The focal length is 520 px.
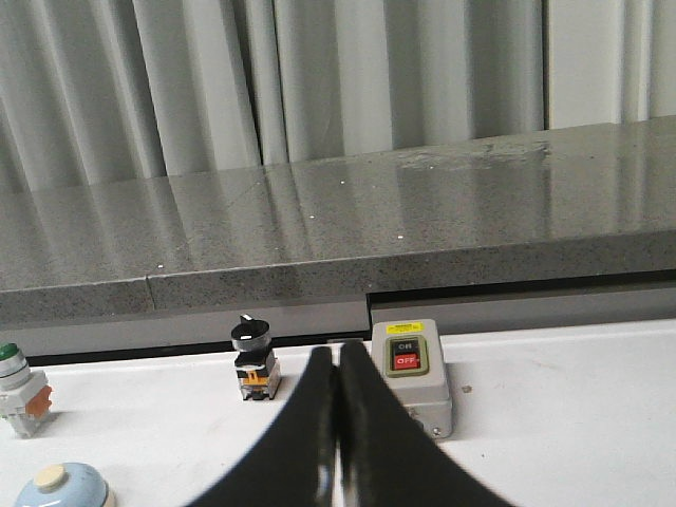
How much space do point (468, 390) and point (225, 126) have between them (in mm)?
841

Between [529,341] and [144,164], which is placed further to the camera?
[144,164]

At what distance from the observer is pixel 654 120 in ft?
3.23

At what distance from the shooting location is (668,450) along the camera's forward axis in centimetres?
35.1

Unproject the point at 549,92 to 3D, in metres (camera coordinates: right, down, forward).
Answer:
(0.424, -0.293, 1.032)

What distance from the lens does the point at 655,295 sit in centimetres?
49.6

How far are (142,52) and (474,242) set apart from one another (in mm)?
906

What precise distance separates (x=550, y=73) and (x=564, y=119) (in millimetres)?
96

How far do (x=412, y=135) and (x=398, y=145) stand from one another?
0.144 feet

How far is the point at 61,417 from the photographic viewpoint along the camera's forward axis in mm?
488

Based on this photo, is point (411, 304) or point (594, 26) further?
point (594, 26)

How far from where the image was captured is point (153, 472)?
15.81 inches

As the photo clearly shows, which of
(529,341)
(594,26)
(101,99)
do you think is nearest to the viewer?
(529,341)

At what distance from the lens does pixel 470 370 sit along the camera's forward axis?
1.535 ft

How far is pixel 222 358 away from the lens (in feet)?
1.80

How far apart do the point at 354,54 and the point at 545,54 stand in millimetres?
373

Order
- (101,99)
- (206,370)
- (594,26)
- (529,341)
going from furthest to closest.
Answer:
(101,99) → (594,26) → (206,370) → (529,341)

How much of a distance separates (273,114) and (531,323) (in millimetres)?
745

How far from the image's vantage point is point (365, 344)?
1.737 ft

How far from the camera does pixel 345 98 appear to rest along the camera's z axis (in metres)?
1.11

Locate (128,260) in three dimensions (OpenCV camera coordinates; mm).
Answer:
(-238, 22, 603)

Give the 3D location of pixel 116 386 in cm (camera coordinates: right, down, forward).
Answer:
(-21.8, 14.5, 52.6)

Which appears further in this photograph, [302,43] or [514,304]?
[302,43]
